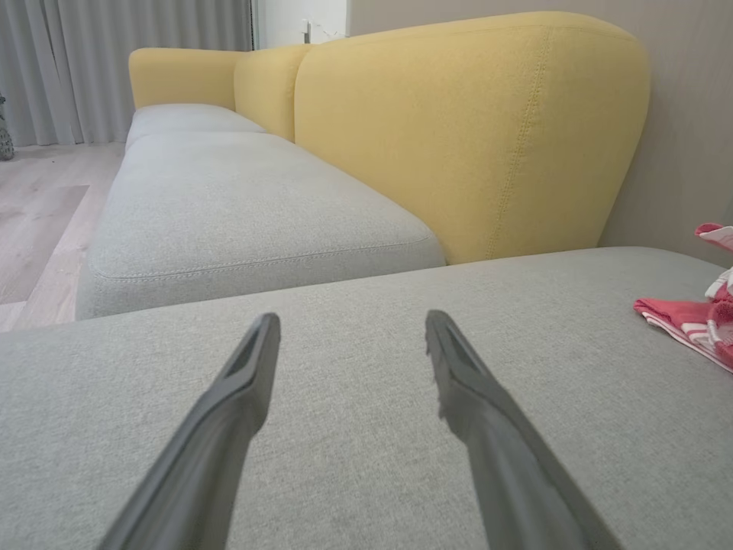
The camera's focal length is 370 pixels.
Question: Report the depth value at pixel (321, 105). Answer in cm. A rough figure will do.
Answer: 119 cm.

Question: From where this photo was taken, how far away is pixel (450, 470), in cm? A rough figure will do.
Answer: 19 cm.

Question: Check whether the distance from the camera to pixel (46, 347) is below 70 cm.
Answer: Yes.

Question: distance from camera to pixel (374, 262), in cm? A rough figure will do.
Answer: 58 cm.

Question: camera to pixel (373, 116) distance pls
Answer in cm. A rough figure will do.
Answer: 90 cm.

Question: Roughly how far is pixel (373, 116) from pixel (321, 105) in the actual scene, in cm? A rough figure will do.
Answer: 36 cm.

